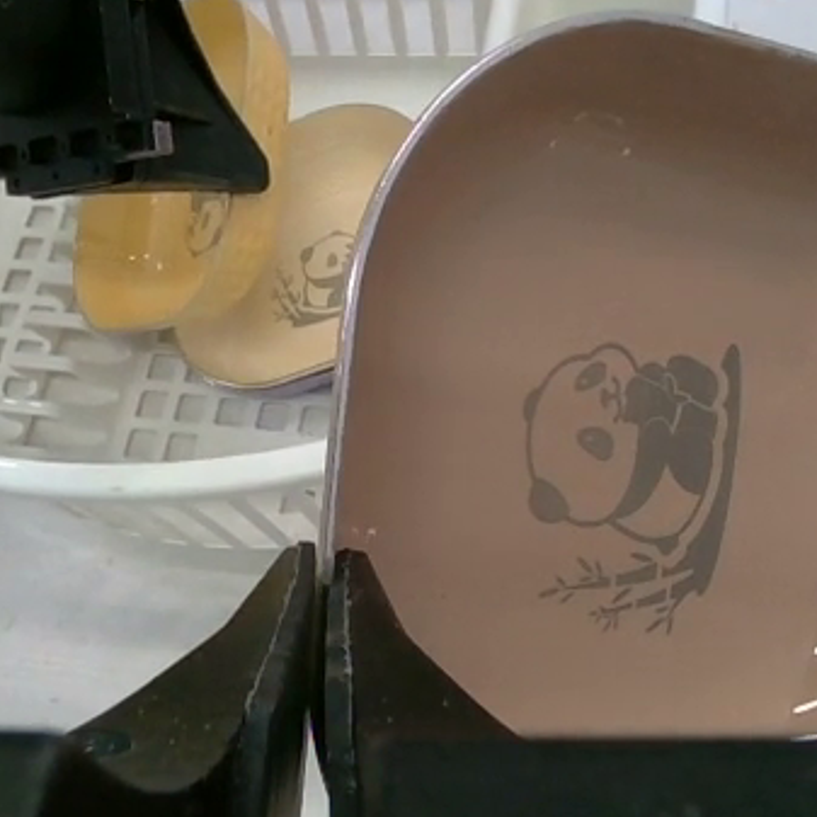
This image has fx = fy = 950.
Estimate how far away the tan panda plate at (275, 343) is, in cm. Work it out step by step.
Real span: about 14.7 cm
Edge pixels: (233, 387), (387, 109)
Span in the image = sqrt((387 - 233)^2 + (387 - 109)^2) = 318 px
Depth = focal length * real span / span in the image = 950 * 14.7 / 318 = 43.9 cm
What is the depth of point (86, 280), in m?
0.451
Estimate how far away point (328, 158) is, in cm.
44.8
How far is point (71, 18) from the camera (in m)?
0.266
